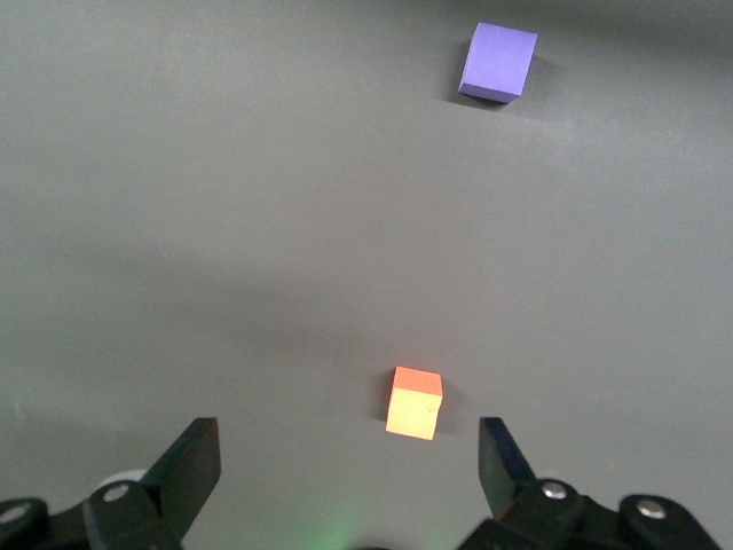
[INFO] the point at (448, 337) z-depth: 58 centimetres
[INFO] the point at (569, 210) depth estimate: 53 centimetres
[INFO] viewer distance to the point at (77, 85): 56 centimetres
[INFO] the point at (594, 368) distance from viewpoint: 57 centimetres
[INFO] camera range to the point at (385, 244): 56 centimetres
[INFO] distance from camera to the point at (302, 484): 66 centimetres
